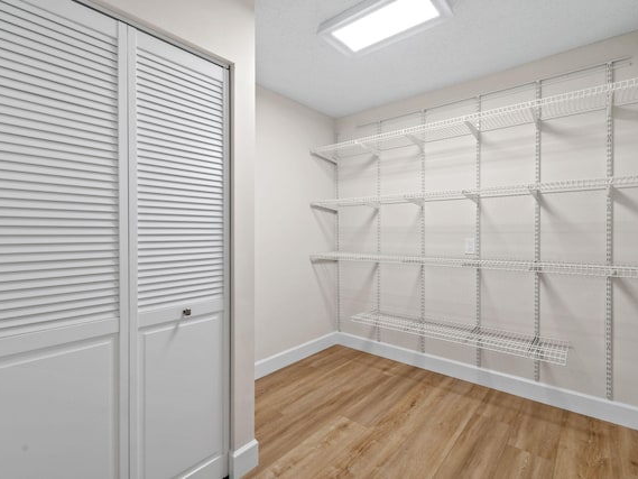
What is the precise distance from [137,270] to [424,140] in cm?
240

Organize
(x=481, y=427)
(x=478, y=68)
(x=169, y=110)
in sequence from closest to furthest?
(x=169, y=110) < (x=481, y=427) < (x=478, y=68)

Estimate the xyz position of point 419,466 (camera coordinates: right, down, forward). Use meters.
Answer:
(0.52, 1.16, 1.72)

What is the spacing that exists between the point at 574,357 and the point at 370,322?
54.8 inches

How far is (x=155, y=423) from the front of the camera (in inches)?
54.2

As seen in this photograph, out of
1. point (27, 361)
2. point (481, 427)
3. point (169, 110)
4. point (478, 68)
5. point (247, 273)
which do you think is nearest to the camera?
point (27, 361)

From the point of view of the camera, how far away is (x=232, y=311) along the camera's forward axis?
1627 millimetres

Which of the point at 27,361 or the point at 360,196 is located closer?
the point at 27,361

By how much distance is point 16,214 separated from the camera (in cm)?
103

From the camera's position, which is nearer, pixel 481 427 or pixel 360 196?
pixel 481 427

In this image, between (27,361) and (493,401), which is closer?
(27,361)

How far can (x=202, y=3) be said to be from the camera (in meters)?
1.44

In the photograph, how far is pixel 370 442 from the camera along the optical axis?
6.22ft

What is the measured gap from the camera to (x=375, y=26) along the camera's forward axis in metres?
1.89

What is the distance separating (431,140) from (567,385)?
79.6 inches

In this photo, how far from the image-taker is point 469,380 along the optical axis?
2.63m

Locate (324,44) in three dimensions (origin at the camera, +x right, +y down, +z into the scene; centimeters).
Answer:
(4, -123, 210)

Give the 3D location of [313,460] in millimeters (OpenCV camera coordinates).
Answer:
(-29, 1159, 1751)

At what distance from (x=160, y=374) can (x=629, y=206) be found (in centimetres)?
271

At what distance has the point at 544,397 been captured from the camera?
2301 millimetres

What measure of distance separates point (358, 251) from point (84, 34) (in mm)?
2598

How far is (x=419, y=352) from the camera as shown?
2.90 m

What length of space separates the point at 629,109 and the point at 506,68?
796 mm
